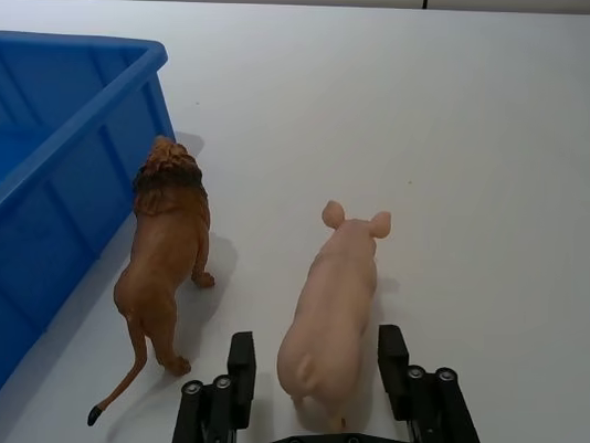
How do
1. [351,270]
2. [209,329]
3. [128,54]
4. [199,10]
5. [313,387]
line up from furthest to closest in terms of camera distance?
[199,10], [128,54], [209,329], [351,270], [313,387]

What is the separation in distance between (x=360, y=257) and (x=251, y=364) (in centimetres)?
6.0

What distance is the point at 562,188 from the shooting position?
26.1 cm

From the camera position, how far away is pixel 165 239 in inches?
7.08

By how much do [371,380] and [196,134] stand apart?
0.224 meters

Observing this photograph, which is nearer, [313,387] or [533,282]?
[313,387]

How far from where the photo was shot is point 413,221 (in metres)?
0.251

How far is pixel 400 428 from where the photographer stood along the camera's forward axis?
173 mm

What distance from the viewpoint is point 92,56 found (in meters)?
0.284

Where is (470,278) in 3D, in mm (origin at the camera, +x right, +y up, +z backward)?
(90, -29, -220)

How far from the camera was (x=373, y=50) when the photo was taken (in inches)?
16.10

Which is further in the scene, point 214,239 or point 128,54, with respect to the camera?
point 128,54

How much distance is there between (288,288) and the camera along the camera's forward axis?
22.4 cm

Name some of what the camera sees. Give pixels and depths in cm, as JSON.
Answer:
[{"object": "lion figurine", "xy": [162, 265], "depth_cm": 17.5}, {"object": "white table", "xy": [505, 134], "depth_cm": 30.4}, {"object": "blue box", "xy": [52, 157], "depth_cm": 19.5}]

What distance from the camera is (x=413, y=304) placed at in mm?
211

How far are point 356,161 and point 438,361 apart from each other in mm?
148

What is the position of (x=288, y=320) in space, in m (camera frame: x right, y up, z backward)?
(-0.003, -0.048, -0.210)

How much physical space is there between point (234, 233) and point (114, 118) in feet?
0.296
